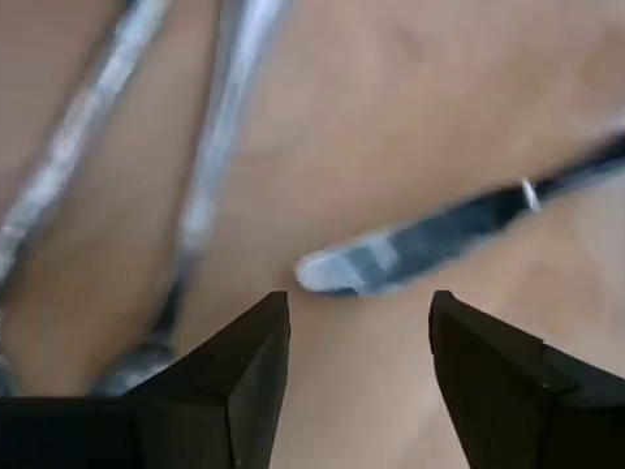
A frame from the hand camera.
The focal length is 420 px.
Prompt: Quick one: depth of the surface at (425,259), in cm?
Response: 14.7cm

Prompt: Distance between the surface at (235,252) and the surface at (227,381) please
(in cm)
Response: 5.5cm

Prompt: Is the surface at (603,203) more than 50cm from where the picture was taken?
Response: no

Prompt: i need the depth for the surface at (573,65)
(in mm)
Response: 195mm

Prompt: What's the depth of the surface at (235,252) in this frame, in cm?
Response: 11.3cm

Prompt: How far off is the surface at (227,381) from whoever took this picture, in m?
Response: 0.062m

